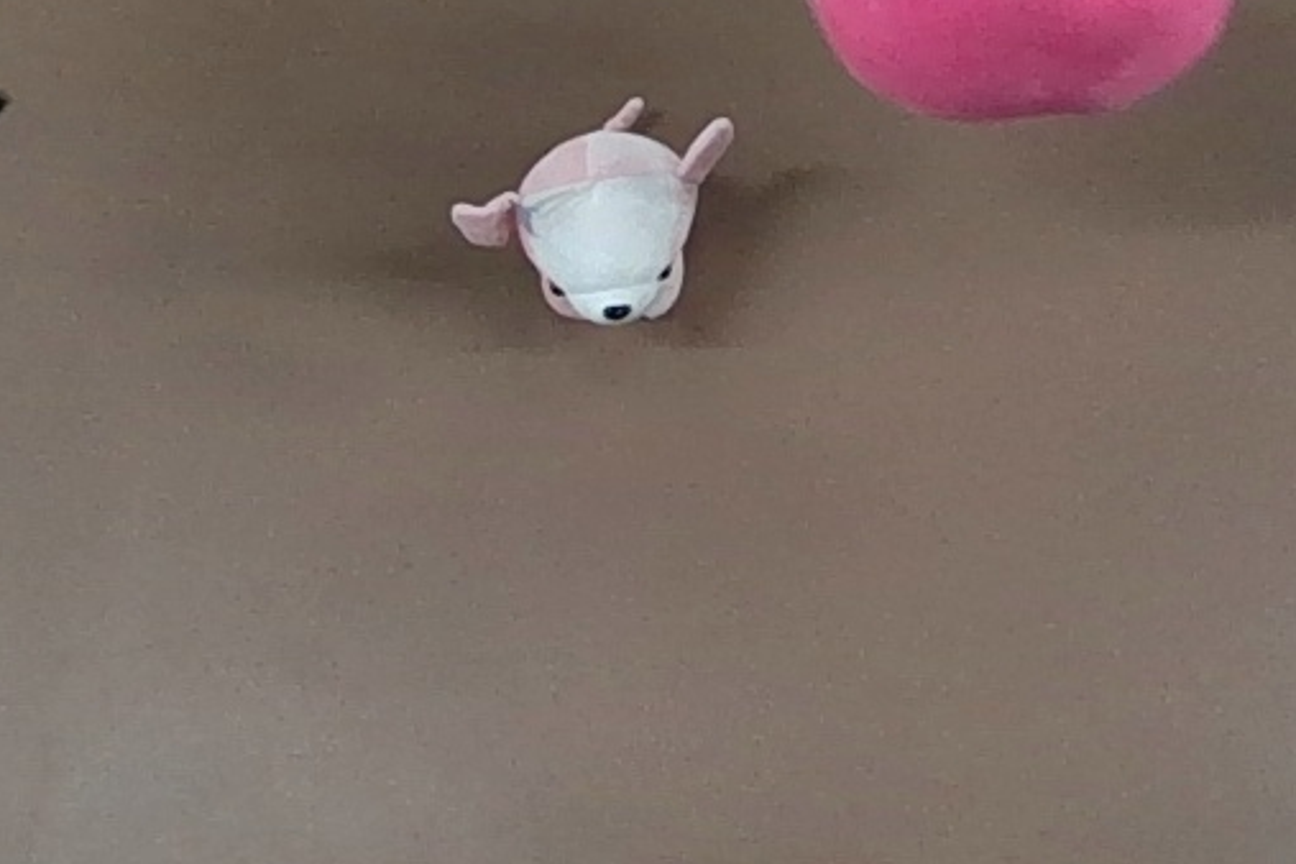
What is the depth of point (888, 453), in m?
1.07
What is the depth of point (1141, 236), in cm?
111.8
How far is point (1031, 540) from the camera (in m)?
1.05
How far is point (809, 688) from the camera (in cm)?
102.4
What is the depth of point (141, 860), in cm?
99.7
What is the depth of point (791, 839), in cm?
99.6
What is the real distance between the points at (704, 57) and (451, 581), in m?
0.39
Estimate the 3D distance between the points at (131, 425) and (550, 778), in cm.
35.6
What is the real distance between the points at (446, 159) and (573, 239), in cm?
23.0
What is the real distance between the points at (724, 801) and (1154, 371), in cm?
37.8
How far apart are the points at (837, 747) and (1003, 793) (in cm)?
10.2
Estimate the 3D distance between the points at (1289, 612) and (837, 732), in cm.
28.7
